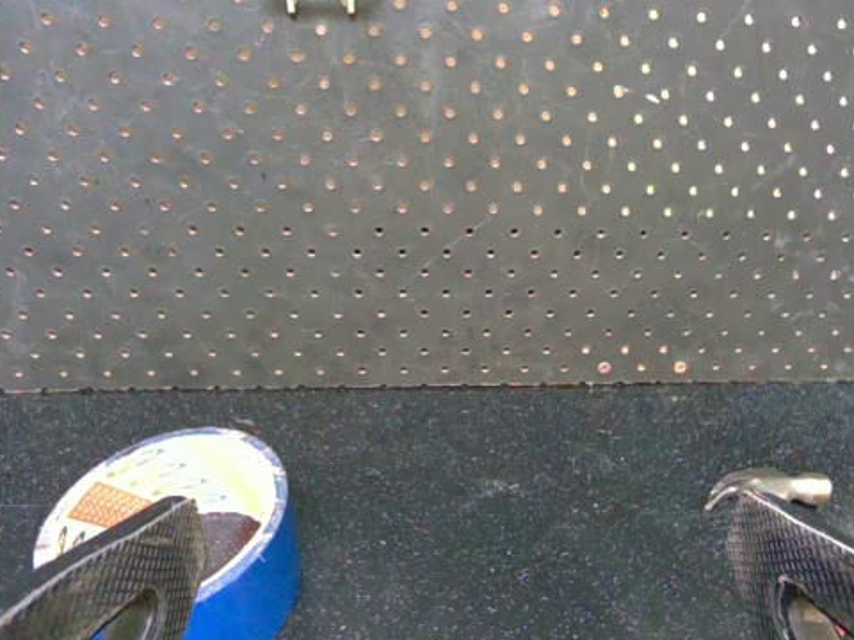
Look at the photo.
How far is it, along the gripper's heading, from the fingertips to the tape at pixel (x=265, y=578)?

0.070 meters

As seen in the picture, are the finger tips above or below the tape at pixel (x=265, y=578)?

above

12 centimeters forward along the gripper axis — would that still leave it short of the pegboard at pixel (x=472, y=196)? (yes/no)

yes

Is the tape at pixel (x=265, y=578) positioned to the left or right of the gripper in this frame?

left

